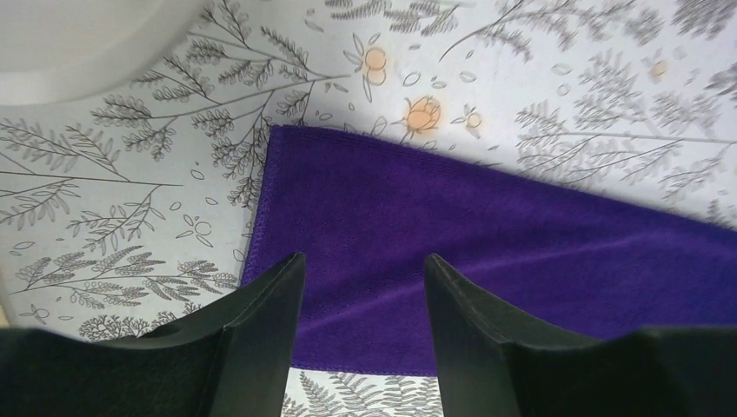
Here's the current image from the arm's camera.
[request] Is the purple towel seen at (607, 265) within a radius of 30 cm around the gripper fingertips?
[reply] yes
